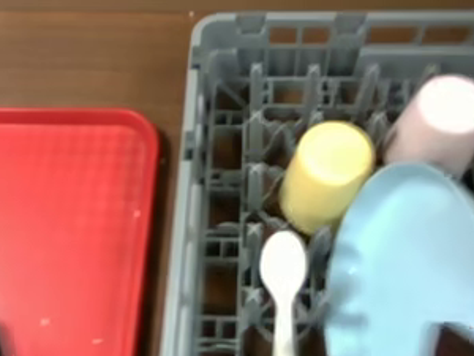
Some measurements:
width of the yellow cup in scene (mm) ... 54
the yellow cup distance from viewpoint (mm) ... 381
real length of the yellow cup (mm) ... 97
